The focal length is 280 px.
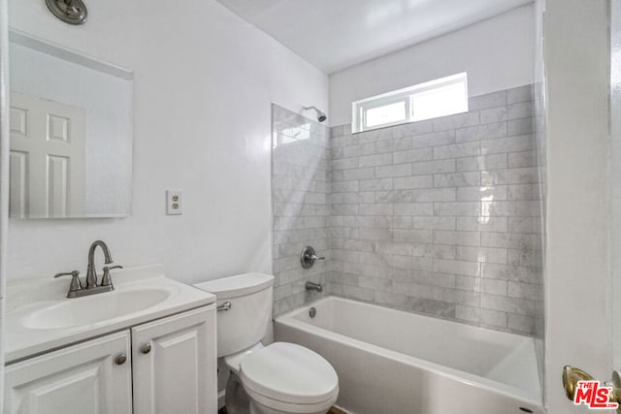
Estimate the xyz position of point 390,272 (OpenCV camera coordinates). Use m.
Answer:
(0.68, 0.56, 2.36)

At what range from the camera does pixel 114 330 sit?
88cm

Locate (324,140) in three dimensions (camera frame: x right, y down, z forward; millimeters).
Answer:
(134, -640, 2662)

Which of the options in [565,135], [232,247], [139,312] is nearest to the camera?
[565,135]

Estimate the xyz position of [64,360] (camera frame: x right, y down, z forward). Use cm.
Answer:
(-69, 43, 78)

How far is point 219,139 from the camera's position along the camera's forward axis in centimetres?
177

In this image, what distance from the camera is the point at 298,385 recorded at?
4.03 ft

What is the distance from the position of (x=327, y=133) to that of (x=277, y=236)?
45.7 inches

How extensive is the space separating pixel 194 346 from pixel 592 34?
1.47 metres

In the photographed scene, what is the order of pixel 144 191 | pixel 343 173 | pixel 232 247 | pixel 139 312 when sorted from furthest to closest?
pixel 343 173
pixel 232 247
pixel 144 191
pixel 139 312

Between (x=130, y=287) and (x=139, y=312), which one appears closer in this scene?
(x=139, y=312)

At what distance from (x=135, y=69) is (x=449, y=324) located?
8.36 feet

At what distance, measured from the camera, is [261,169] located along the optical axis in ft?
6.70

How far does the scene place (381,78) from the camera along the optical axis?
7.95 feet

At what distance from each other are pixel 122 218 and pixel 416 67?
2305 millimetres

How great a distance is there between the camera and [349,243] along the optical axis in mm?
2588

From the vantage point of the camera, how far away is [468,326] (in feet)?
6.54

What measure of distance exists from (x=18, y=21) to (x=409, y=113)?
2.38 m

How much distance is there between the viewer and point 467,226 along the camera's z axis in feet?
6.62

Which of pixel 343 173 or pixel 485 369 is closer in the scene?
pixel 485 369

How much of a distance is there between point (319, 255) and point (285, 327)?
2.50 feet

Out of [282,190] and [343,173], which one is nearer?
[282,190]

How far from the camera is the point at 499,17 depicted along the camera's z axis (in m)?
1.90
